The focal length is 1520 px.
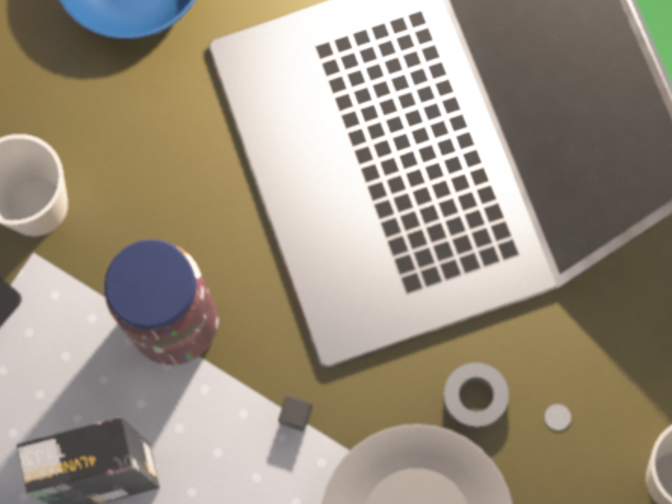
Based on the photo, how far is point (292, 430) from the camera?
138.1 centimetres

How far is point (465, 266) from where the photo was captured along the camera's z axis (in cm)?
140.4

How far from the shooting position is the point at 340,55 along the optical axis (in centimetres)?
146.7

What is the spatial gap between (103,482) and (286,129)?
1.273 feet

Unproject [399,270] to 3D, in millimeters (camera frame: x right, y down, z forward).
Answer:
(59, 17, 1405)

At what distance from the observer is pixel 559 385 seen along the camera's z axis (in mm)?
1383

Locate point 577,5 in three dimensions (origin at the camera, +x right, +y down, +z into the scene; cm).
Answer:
(21.1, -21.6, 132.7)

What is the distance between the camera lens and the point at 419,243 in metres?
1.41

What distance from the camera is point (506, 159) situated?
1.43m

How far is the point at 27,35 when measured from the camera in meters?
1.50

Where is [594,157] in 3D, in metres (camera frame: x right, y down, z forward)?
(0.227, -0.083, 1.334)

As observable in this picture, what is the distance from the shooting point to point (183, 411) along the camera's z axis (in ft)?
4.56

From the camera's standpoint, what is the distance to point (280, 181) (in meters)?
1.43
